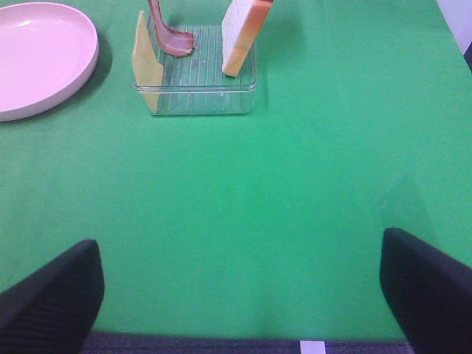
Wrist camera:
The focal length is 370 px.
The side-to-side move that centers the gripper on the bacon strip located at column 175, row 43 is 2.9 in to the left.
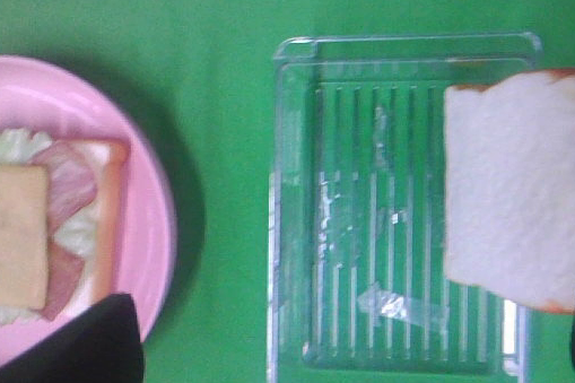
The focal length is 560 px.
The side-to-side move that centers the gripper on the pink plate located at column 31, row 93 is 7.4 in to the left.
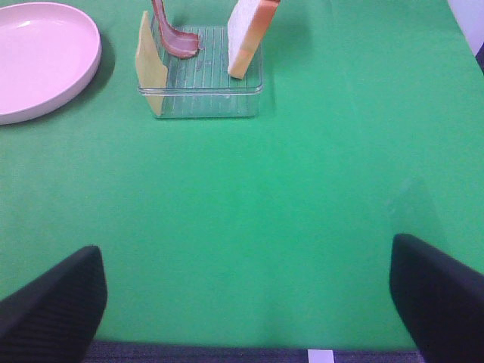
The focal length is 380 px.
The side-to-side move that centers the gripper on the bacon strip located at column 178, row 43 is 2.9 in to the left.
